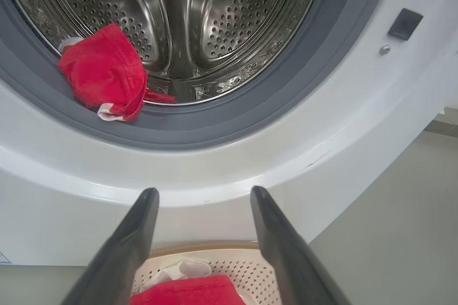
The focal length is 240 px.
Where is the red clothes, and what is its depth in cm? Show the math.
Position in the image: (105, 71)
Edges: (82, 103), (140, 57)
Apparent size = √((140 - 82)² + (103 - 57)²) = 74 px
True size ≈ 7.6 cm
Distance from the camera = focal length × true size / apparent size = 240 × 7.6 / 74 = 24.6 cm
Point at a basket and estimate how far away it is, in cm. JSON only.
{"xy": [242, 272], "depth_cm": 42.6}
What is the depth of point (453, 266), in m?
0.573
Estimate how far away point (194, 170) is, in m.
0.290
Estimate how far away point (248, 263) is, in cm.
41.2
